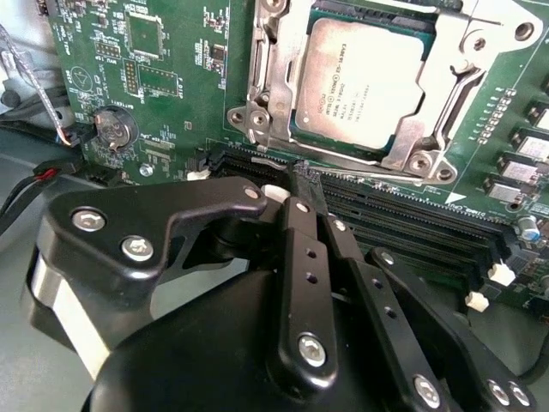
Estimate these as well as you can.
The depth of point 461,287 is 7 in.
From where the picture was taken, point 522,25 is about 4 in away.
Of point 115,252 and point 470,196, the shallower in depth is point 115,252.
Point 210,106 and point 39,172 differ in depth, and the closer of them is point 210,106.
From the viewpoint of this photo, point 51,334 is 3 in away.
